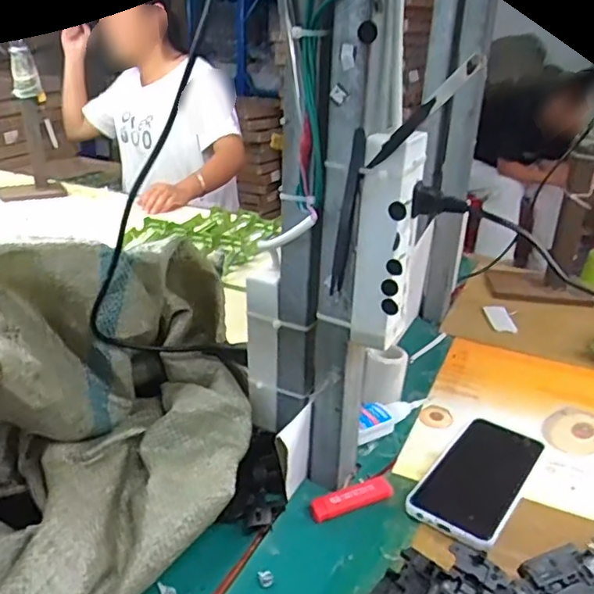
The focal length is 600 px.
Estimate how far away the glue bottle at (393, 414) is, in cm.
63.8
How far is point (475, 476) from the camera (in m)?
0.56
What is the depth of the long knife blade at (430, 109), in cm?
38.8
